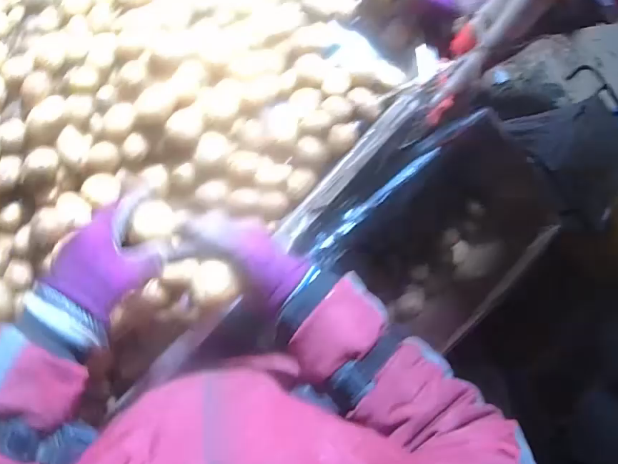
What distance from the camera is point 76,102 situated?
18.75 inches

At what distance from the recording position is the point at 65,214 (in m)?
0.474

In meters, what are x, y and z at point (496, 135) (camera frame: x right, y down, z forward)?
(0.391, -0.203, 0.840)

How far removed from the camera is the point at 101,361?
0.506 meters

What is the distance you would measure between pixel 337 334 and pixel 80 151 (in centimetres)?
36.8

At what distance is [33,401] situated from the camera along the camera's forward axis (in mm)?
270

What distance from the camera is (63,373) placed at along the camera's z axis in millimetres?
292

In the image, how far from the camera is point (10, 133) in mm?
434

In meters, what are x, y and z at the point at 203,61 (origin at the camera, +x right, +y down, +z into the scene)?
(-0.135, -0.235, 0.555)

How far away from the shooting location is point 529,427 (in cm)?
287.4

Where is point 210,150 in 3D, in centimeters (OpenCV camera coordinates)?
(-12.0, -10.3, 53.2)

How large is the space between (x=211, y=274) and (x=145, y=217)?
8.2cm

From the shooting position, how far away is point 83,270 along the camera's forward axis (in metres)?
0.325

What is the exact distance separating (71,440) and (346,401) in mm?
235

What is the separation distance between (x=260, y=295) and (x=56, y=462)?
23.9 cm

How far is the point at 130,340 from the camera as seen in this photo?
50.9 cm
